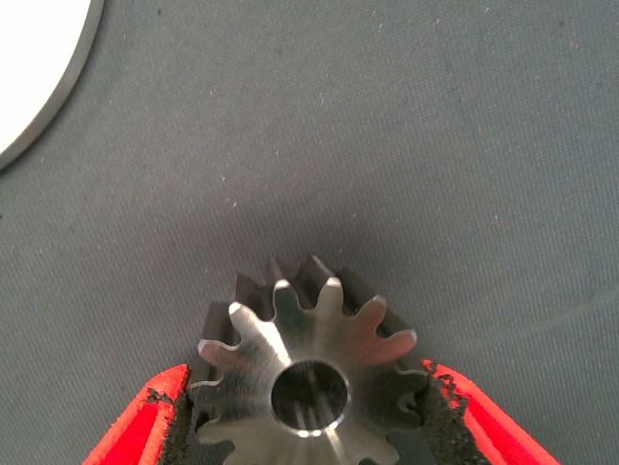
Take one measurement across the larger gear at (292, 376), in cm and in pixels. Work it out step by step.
Actual size ~ 4.2 cm
Edges: (206, 328), (389, 430)
Size in pixels = sqrt((389 - 206)**2 + (430 - 328)**2) = 210 px
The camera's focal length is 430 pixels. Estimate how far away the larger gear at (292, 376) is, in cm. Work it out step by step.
Depth = focal length * actual size / size in pixels = 430 * 4.2 / 210 = 8.6 cm
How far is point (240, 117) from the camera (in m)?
0.11
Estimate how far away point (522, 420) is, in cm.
12.8
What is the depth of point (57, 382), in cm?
11.9
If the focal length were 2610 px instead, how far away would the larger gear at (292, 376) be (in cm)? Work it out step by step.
Depth = focal length * actual size / size in pixels = 2610 * 4.2 / 210 = 52.2 cm
